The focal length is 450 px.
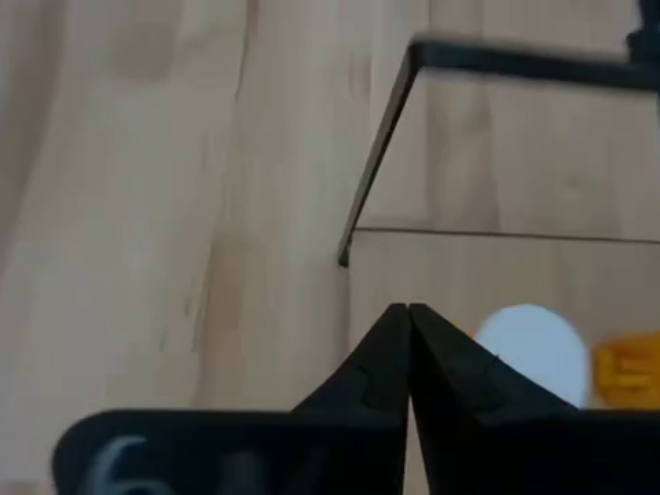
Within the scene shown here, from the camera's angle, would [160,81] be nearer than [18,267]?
No

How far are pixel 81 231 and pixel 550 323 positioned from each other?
25.7 centimetres

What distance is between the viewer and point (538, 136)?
323 mm

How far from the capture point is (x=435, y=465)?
79mm

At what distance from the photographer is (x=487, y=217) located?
0.297 meters

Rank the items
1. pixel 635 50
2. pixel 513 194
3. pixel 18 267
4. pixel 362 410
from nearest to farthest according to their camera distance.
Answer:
pixel 362 410 → pixel 18 267 → pixel 513 194 → pixel 635 50

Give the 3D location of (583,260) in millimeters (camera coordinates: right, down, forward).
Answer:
(148, 8, 245)

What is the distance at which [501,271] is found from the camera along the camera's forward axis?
0.779 ft

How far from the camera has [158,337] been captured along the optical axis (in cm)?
25.8

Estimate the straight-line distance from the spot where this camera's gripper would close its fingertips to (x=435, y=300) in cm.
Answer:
12.7

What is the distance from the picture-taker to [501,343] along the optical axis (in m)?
0.157

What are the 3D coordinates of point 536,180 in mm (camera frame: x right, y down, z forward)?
(150, -48, 310)

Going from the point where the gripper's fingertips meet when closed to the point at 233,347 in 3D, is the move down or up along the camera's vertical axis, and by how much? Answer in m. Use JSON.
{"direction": "down", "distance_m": 0.037}

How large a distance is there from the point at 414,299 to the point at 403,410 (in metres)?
0.173

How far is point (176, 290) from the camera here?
0.267m

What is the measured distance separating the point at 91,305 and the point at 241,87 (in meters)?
0.169

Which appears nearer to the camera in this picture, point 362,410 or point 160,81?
point 362,410

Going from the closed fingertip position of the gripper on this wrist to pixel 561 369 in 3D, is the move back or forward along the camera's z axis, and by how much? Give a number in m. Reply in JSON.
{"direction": "forward", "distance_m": 0.048}

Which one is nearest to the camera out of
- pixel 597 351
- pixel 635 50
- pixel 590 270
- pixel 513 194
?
pixel 597 351

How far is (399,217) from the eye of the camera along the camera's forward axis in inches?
11.51

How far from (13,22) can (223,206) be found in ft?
0.628

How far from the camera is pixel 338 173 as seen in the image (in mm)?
300

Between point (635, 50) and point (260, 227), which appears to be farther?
point (635, 50)

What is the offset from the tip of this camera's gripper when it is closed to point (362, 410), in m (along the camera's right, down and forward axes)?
(-0.016, 0.001, -0.049)

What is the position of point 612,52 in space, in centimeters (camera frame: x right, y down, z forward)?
(24.2, -16.7, 35.7)

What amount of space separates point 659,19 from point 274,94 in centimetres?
35.0

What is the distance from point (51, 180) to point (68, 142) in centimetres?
2.7
